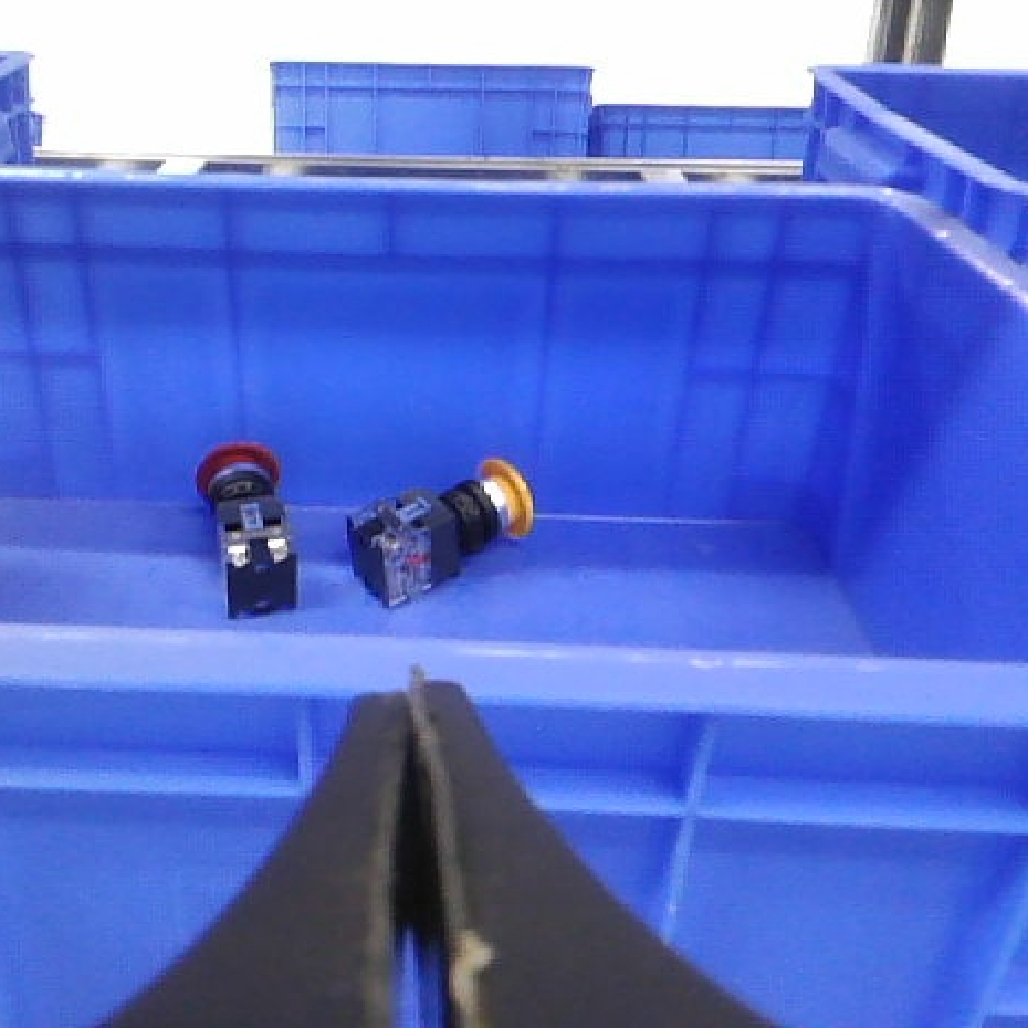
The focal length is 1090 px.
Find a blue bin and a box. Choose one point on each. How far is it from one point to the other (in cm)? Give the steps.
Blue bin: at (334, 109), depth ≈ 146.0 cm
Box: at (993, 142), depth ≈ 75.6 cm
Offset across the image ≈ 55.2 cm
Depth offset = 146.0 − 75.6 = 70.4 cm
Straight-line distance = √(offset across the image² + depth offset²) = √(55.2² + 70.4²) = 89.5 cm
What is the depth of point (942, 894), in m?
0.211
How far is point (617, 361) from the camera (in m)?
0.488
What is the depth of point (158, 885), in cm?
21.9
